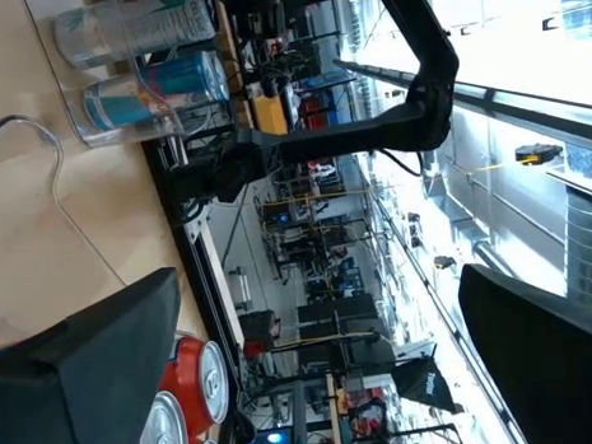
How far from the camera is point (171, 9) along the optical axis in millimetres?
342

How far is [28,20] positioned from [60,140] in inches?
3.67

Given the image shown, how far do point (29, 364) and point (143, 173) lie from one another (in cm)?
43.0

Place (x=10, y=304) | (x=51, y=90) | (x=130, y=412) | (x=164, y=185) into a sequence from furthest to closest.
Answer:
(x=164, y=185) → (x=51, y=90) → (x=10, y=304) → (x=130, y=412)

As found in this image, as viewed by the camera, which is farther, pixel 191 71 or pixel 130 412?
pixel 191 71

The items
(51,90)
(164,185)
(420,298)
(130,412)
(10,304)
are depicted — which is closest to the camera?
(130,412)

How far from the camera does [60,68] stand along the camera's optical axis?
0.34m

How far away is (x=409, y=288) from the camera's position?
4.11 m

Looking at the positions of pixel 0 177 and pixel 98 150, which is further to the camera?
pixel 98 150

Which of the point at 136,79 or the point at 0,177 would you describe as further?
the point at 136,79

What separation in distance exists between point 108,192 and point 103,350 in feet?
1.15

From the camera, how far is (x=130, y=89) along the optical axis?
1.208 ft

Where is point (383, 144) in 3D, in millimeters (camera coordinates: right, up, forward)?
(122, 109, 587)

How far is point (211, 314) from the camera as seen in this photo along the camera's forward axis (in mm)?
595

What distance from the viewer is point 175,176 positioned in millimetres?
540

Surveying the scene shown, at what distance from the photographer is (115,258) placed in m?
0.38

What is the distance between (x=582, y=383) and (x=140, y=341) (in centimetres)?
8.0

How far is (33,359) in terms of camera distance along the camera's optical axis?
0.06 m

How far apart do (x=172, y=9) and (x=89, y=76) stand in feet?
0.35

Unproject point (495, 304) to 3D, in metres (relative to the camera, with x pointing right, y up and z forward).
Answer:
(0.043, -0.018, 0.091)

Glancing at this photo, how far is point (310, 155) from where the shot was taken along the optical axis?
59.2 centimetres

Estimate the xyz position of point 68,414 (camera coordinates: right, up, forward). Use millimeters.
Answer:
(-34, -29, 61)

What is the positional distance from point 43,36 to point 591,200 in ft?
8.53
